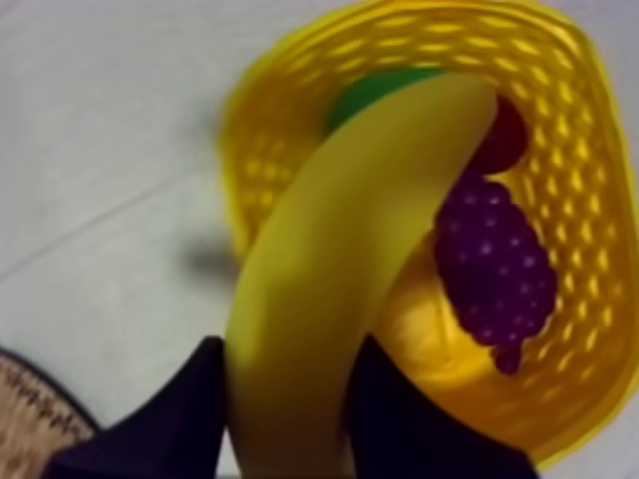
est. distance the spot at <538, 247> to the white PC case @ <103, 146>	No white PC case in view.
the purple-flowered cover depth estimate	Not in this picture.
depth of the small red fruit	248 mm.
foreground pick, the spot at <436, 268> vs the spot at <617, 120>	The spot at <617, 120>.
